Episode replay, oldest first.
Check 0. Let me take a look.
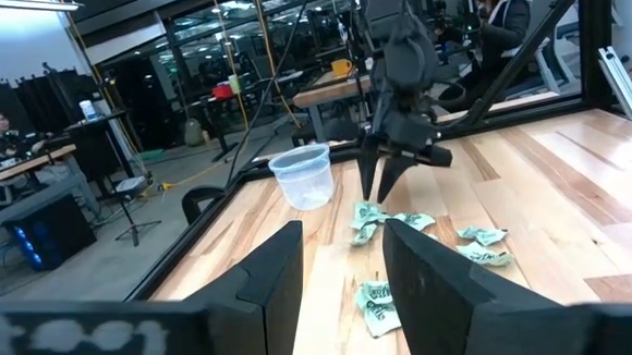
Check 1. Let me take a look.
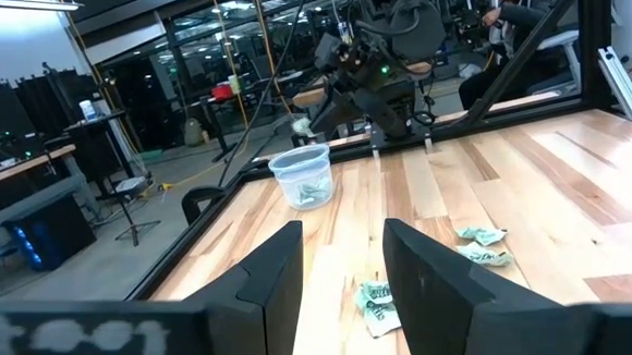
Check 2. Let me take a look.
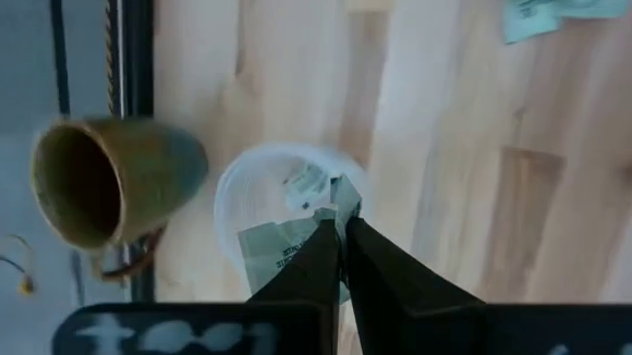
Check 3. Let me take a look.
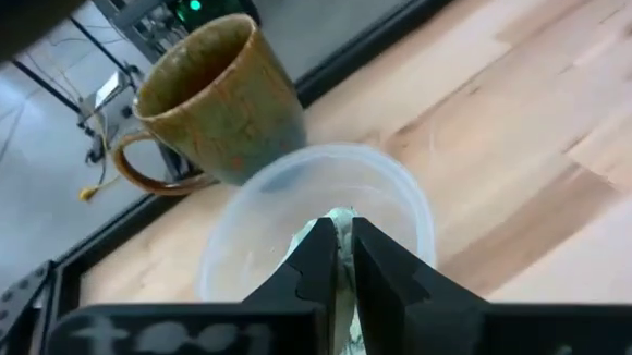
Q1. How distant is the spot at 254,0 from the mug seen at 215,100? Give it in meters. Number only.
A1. 3.17

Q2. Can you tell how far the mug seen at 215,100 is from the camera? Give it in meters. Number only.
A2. 0.20

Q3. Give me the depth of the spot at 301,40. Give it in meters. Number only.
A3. 2.27

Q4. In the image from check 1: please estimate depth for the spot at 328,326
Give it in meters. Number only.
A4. 0.34

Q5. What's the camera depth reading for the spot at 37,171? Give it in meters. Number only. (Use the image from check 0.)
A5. 3.13

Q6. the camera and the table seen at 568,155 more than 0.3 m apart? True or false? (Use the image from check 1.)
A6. True

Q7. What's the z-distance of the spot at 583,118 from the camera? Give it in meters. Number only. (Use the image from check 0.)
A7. 0.63

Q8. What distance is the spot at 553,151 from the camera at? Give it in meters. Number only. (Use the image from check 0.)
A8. 0.55

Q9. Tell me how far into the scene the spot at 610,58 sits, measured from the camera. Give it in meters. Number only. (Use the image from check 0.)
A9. 0.61

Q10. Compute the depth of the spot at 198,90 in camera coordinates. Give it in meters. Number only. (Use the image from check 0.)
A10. 4.62

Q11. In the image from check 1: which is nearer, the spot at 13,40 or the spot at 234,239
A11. spot at 234,239

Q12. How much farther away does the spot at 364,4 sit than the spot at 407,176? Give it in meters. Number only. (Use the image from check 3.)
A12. 2.01

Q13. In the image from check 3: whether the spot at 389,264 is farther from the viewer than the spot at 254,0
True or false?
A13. False

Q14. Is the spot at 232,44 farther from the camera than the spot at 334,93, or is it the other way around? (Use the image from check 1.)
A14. spot at 232,44

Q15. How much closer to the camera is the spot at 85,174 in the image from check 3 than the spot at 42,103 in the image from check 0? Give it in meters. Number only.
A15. 0.90

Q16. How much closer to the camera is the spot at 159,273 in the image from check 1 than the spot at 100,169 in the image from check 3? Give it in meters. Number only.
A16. 1.92

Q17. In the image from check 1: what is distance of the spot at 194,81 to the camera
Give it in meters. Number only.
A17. 4.61

